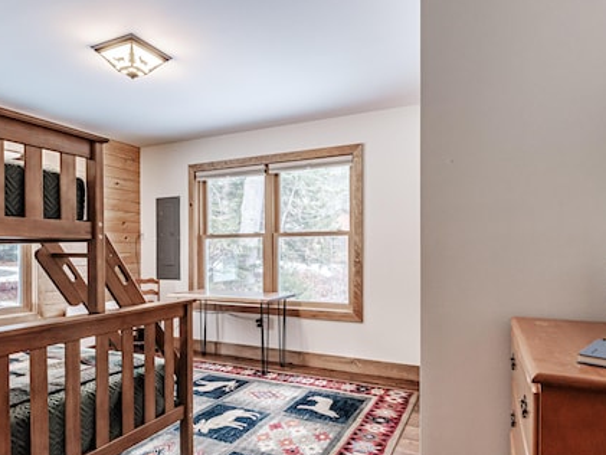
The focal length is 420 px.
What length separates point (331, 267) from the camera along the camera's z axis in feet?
13.3

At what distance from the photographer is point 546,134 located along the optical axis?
4.96 feet

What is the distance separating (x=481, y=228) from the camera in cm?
157

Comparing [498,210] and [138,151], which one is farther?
[138,151]

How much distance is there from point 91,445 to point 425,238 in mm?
1537

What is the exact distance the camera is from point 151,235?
479 centimetres

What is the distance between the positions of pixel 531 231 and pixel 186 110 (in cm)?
302

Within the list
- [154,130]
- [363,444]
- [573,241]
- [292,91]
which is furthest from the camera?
[154,130]

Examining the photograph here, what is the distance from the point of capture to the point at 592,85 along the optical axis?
4.82ft

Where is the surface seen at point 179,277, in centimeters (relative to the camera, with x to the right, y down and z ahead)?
(-140, 56, 460)

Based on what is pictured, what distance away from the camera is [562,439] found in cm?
80

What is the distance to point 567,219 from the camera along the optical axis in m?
1.48

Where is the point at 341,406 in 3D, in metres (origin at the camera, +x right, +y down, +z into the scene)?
(0.27, 1.28, 2.92)

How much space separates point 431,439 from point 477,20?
1.58 metres

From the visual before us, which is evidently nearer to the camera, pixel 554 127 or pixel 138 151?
pixel 554 127

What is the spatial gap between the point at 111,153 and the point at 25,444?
3703 millimetres

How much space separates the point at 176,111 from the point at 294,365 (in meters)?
2.61

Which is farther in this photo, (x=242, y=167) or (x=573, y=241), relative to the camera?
(x=242, y=167)

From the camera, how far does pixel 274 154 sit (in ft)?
13.8

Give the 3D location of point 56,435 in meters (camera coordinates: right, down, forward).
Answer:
(-0.89, 0.75, 1.43)

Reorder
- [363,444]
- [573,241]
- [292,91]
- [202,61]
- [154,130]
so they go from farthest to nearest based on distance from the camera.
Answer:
[154,130] → [292,91] → [202,61] → [363,444] → [573,241]

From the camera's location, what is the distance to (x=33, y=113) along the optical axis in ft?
12.0

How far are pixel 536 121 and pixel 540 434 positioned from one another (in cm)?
110
